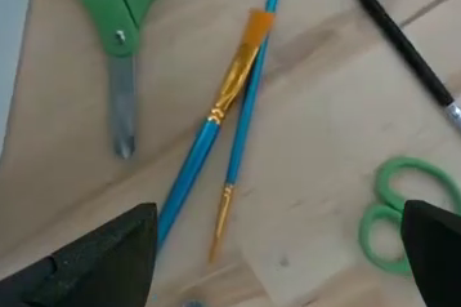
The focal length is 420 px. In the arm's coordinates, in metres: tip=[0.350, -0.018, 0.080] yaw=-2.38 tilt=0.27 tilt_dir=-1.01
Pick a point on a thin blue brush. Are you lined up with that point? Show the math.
Thin blue brush: at (246, 115)
Going straight down, the gripper lands at: (253, 169)
Error right in the image ≈ -0.003 m
Error up in the image ≈ 0.027 m
Image right, in the arm's axes = (cos(yaw), sin(yaw)) = (cos(-2.38), sin(-2.38)) = (-0.724, -0.690)
Image up, in the arm's axes = (-sin(yaw), cos(yaw)) = (0.690, -0.724)
Move = error right × image right + error up × image up = -0.003 × (-0.724, -0.690) + 0.027 × (0.690, -0.724) = (0.021, -0.017) m
Goal = tip + move = (0.350, -0.018) + (0.021, -0.017) = (0.371, -0.035) m
Distance to move = √(0.021² + (-0.017)²) = 0.027 m
Lined up (within 0.02 m)? 0.027 ≥ 0.02, so no
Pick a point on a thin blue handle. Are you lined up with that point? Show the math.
Thin blue handle: at (204, 142)
Going straight down, the gripper lands at: (253, 169)
Error right in the image ≈ -0.024 m
Error up in the image ≈ 0.014 m
Image right, in the arm's axes = (cos(yaw), sin(yaw)) = (cos(-2.38), sin(-2.38)) = (-0.724, -0.690)
Image up, in the arm's axes = (-sin(yaw), cos(yaw)) = (0.690, -0.724)
Move = error right × image right + error up × image up = -0.024 × (-0.724, -0.690) + 0.014 × (0.690, -0.724) = (0.027, 0.006) m
Goal = tip + move = (0.350, -0.018) + (0.027, 0.006) = (0.377, -0.012) m
Distance to move = √(0.027² + 0.006²) = 0.028 m
Lined up (within 0.02 m)? 0.028 ≥ 0.02, so no
